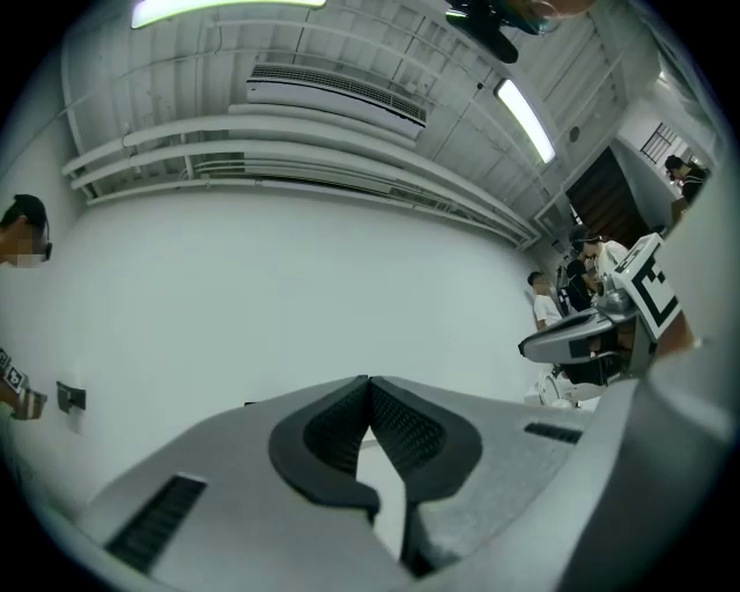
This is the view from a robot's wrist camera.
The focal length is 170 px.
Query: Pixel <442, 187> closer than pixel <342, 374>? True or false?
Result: false
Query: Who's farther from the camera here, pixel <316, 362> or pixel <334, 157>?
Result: pixel <334, 157>
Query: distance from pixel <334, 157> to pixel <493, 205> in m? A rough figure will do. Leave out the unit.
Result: 1.93
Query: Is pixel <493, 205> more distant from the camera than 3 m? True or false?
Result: false
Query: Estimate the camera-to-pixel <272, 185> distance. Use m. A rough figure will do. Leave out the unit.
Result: 1.14
